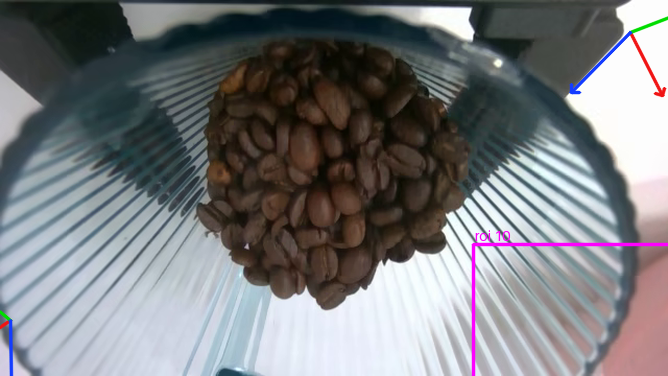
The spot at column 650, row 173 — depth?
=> Approximately 15.4 centimeters.
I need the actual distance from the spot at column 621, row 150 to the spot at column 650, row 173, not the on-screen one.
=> Around 2.1 centimeters, point to point.
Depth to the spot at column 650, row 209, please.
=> 16.4 centimeters, roughly.
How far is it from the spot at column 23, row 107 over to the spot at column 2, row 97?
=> Looks like 0.8 centimeters.
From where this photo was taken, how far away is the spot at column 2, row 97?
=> 13.9 centimeters from the camera.
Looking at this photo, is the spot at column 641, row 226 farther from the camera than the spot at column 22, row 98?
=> yes
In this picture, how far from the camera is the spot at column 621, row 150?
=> Looks like 14.9 centimeters.
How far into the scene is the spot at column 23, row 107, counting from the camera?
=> About 14.0 centimeters.
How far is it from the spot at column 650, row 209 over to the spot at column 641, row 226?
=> Just about 1.0 centimeters.
